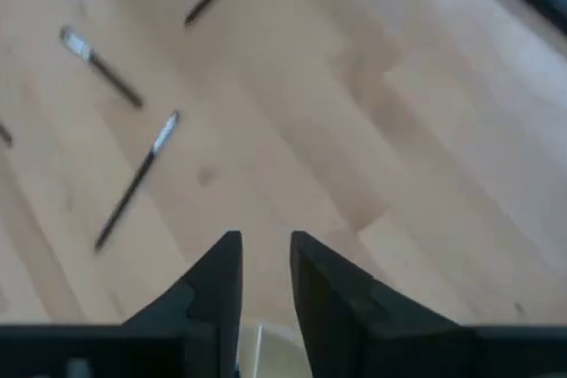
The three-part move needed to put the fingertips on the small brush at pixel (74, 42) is 19 centimetres to the left, 6 centimetres up and 32 centimetres forward.
